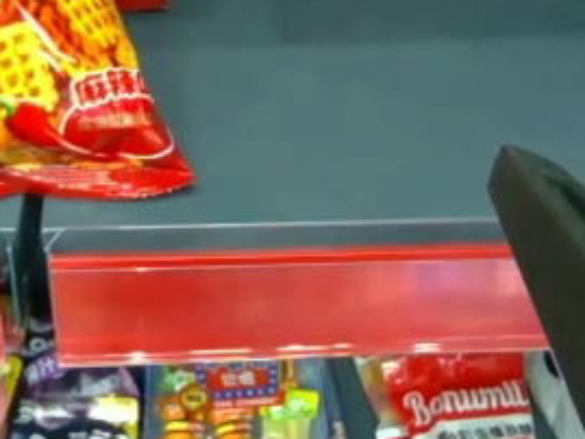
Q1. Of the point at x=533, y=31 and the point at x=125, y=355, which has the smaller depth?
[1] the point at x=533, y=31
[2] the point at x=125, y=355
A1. 2

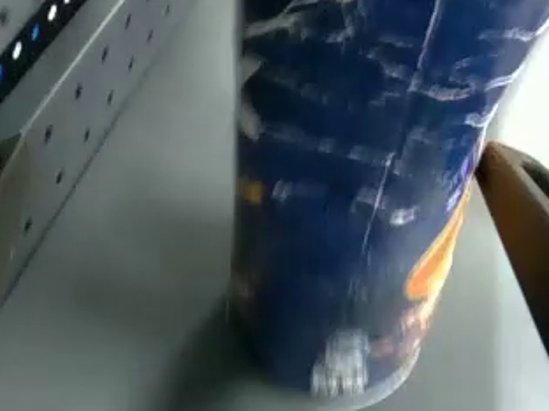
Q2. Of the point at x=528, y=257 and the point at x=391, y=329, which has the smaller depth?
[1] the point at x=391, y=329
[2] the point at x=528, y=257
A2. 2

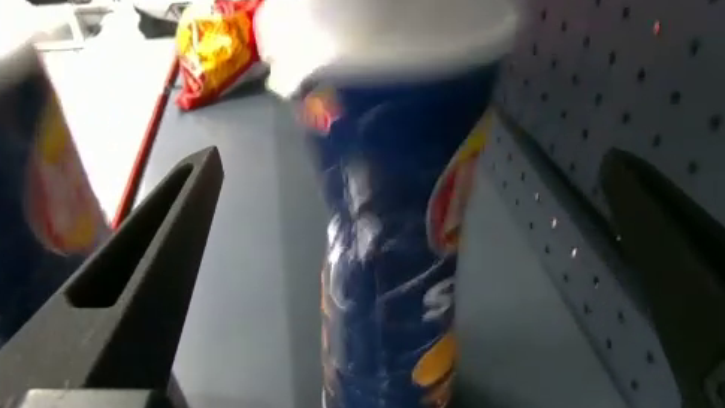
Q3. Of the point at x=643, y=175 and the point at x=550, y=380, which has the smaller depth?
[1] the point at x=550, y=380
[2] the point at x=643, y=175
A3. 2

